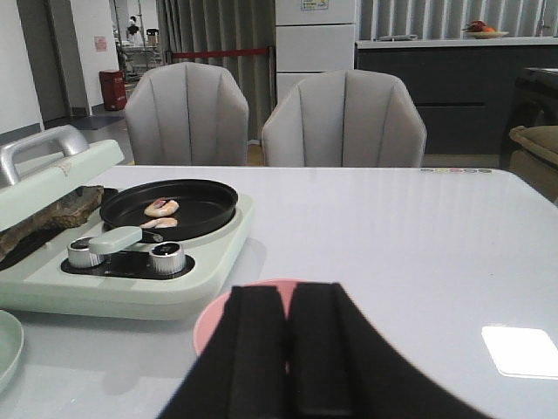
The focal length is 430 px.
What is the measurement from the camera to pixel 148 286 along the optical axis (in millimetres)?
386

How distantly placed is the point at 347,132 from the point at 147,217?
3.012 ft

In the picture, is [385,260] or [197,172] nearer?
[385,260]

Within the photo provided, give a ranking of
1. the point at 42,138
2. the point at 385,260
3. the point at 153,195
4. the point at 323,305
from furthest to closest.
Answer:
the point at 153,195
the point at 385,260
the point at 42,138
the point at 323,305

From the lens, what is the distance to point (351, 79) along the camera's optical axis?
1.334 metres

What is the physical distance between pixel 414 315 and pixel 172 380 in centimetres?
24.0

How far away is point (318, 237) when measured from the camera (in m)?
0.602

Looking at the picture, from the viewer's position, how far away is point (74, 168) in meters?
0.491

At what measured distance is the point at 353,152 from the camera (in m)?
1.332

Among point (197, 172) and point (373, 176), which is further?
point (197, 172)

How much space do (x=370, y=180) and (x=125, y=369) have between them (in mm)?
581

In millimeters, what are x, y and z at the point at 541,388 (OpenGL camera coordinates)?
(210, -150, -342)

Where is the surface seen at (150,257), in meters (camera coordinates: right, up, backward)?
(-0.119, -0.055, -0.406)

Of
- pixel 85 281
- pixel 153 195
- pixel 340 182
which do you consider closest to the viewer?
pixel 85 281

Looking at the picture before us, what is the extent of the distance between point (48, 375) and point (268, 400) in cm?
37.0

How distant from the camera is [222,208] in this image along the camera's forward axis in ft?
1.835

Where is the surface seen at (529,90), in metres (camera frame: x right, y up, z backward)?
(1.132, 0.488, -1.940)

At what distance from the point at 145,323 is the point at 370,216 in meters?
0.376

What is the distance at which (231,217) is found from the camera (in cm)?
51.5

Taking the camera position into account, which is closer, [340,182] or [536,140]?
[340,182]

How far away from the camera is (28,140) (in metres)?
0.452

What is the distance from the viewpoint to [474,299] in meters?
0.458

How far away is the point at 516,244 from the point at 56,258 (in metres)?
0.554
